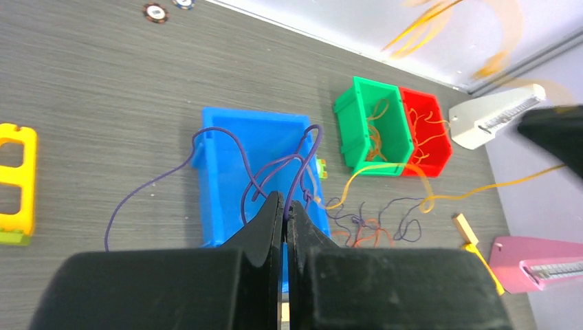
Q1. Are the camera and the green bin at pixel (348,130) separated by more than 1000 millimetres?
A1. no

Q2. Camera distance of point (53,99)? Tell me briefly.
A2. The range from the camera to point (53,99) is 391 millimetres.

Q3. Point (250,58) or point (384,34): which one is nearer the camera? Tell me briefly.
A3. In the depth comparison of point (250,58) and point (384,34), the closer one is point (250,58).

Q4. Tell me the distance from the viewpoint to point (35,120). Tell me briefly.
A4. Point (35,120) lies at roughly 374 millimetres from the camera.

